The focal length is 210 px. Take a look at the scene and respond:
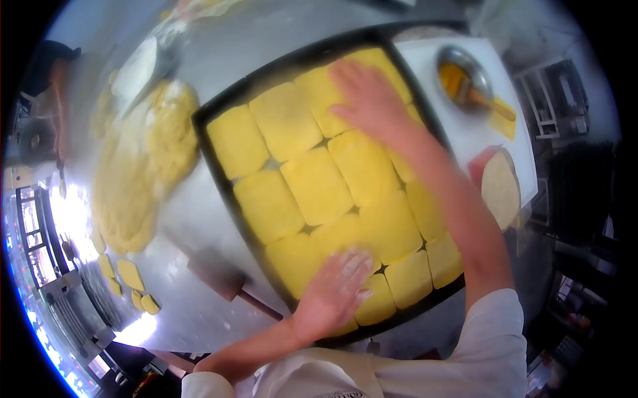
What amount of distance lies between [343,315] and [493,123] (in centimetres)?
60.1

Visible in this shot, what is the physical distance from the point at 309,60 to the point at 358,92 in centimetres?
11.0

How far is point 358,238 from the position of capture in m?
0.370

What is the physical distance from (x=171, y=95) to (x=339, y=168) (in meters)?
0.382

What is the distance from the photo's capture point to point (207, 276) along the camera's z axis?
0.354 metres

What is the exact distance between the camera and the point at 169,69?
34.3cm

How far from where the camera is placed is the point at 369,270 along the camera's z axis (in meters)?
0.286

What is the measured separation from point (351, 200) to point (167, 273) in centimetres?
50.5

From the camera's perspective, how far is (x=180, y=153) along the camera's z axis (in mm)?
341

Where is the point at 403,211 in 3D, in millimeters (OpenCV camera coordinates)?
(165, 34, 360)

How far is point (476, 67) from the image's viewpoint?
0.351m

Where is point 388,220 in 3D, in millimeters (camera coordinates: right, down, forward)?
(136, 50, 363)

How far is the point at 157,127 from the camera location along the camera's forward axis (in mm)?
311

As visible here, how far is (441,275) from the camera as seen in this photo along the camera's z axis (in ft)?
1.214

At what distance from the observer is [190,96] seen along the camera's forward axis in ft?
1.106

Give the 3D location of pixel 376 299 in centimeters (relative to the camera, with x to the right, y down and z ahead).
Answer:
(12.9, 22.5, 37.7)

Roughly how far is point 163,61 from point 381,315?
0.811 meters

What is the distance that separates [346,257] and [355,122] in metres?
0.227
